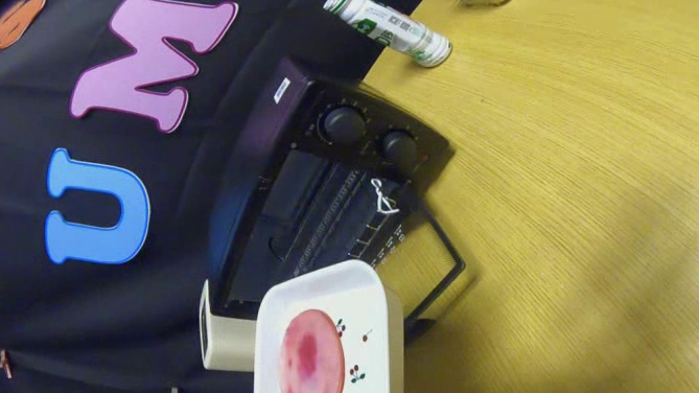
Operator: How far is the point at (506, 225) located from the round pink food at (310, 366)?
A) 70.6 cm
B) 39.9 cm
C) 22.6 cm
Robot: C)
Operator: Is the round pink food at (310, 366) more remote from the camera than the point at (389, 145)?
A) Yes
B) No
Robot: B)
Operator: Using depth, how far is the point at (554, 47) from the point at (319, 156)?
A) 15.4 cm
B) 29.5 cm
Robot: B)
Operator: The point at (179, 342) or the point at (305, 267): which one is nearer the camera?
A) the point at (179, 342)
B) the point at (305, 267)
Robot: B)
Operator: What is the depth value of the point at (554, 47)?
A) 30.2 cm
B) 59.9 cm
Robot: A)
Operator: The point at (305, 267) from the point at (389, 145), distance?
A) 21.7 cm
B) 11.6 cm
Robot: A)
